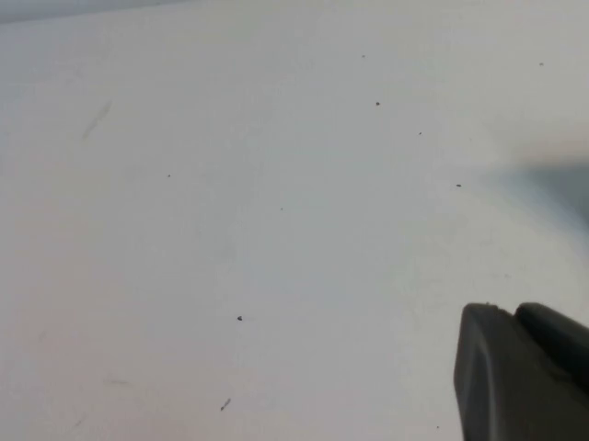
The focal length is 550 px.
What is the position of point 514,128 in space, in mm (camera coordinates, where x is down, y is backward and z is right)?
(-64, -359, 143)

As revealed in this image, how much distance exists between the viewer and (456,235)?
30.2 centimetres

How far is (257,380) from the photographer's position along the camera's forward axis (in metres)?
0.258

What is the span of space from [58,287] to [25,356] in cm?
4.6

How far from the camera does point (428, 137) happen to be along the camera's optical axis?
367mm

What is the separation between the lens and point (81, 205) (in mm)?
373

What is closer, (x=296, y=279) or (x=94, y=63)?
(x=296, y=279)

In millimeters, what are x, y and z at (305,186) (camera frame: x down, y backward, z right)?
(-26, -351, 9)

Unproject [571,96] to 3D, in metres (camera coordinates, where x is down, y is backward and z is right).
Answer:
(-0.087, -0.372, 0.186)

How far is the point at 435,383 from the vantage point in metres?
0.243

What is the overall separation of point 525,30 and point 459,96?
0.341ft

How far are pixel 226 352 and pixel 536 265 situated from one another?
159 mm

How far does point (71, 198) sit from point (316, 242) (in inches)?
7.00

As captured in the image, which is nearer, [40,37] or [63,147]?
[63,147]

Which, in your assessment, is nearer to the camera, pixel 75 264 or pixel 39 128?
pixel 75 264

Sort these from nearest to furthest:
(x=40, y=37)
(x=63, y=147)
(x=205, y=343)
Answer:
(x=205, y=343), (x=63, y=147), (x=40, y=37)

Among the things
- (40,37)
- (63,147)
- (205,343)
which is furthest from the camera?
(40,37)

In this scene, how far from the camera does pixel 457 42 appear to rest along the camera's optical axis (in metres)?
0.446

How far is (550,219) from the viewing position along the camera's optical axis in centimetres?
29.9

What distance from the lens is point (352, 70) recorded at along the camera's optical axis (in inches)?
17.33

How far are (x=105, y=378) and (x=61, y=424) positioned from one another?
0.090 ft

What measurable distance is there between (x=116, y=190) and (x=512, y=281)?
255 mm

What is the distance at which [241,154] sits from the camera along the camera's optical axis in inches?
15.16
